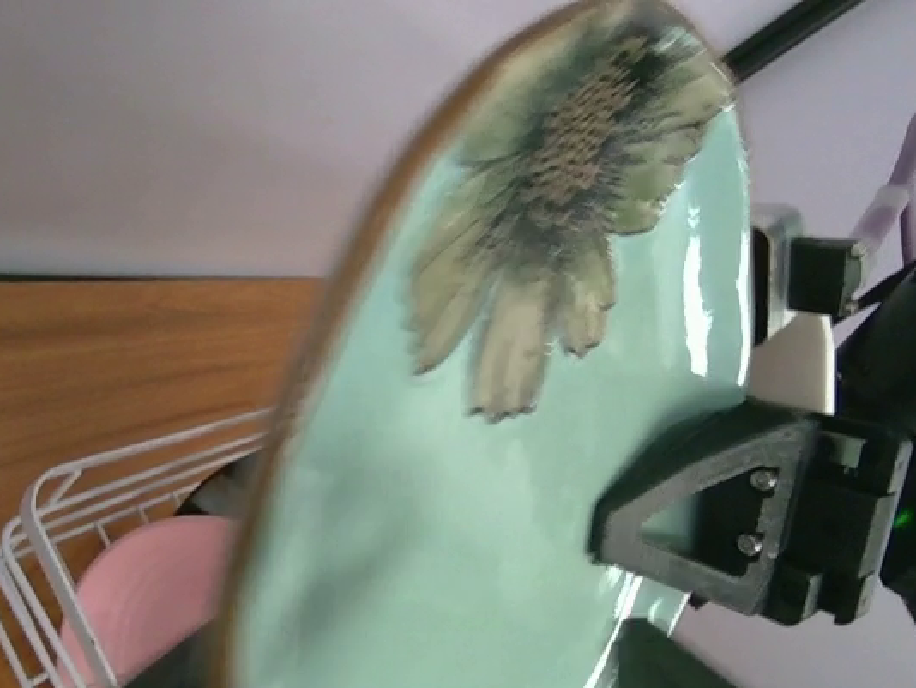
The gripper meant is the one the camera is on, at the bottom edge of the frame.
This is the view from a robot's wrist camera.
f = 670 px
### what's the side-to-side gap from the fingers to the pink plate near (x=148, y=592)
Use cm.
13.0 centimetres to the left

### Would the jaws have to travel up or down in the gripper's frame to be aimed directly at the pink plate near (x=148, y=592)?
down

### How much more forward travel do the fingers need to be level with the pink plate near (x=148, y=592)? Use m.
about 0.180 metres

